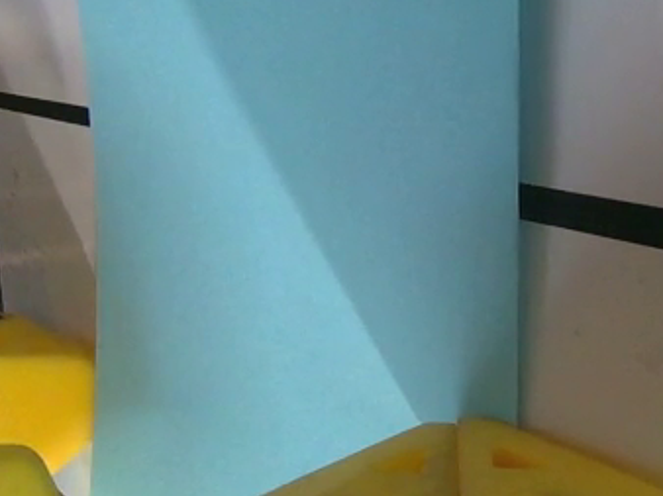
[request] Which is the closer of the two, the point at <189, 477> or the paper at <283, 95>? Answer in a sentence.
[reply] Of the point at <189, 477> and the paper at <283, 95>, the one in front from the camera's view is the paper at <283, 95>.
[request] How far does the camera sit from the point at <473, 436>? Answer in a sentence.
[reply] The distance between the lens and the point at <473, 436> is 85 millimeters.
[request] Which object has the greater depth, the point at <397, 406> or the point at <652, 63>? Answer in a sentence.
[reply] Between the point at <397, 406> and the point at <652, 63>, the one lying at greater depth is the point at <397, 406>.
